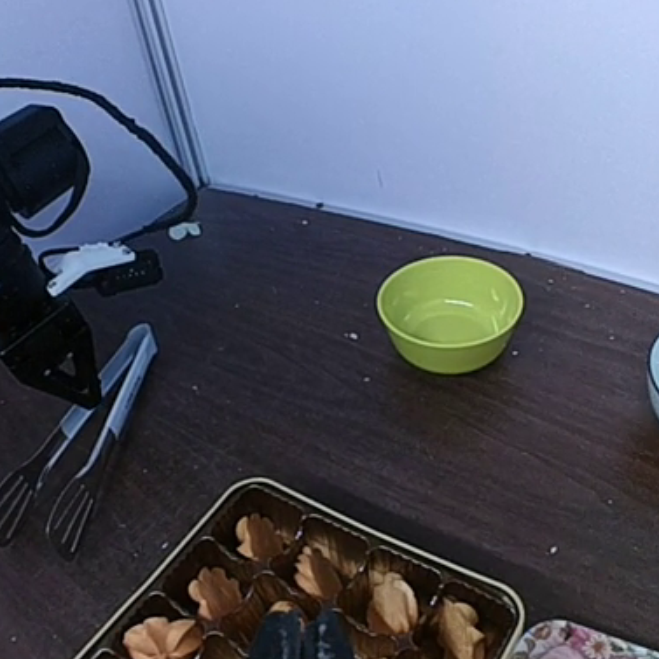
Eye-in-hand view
Q1. Which way to the lime-green bowl @ (448, 312) from the tool tip, left or right?
A1. right

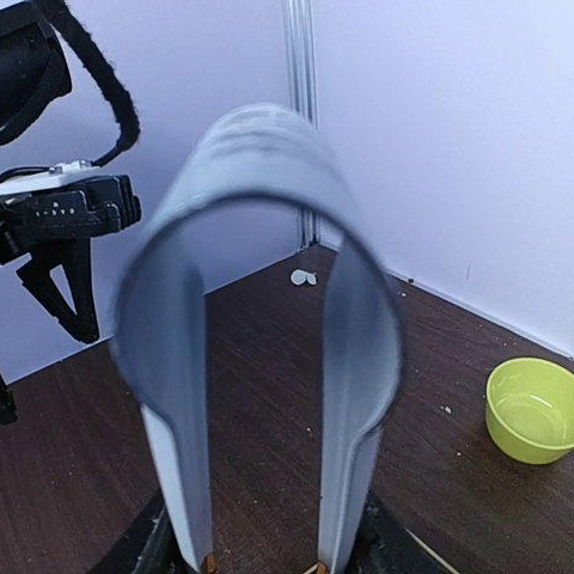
Q2. Which way to the lime-green bowl @ (541, 407) from the tool tip, left or right?
A2. right

